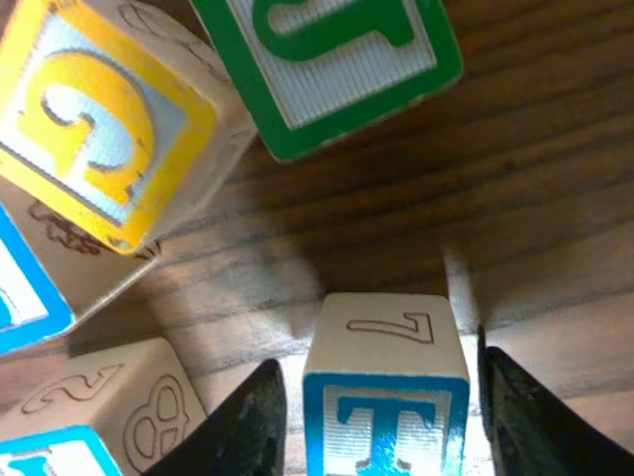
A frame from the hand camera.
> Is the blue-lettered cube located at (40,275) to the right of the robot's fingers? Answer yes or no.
No.
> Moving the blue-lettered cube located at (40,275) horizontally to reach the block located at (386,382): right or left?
Right.
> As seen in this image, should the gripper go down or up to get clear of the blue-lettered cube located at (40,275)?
Down.
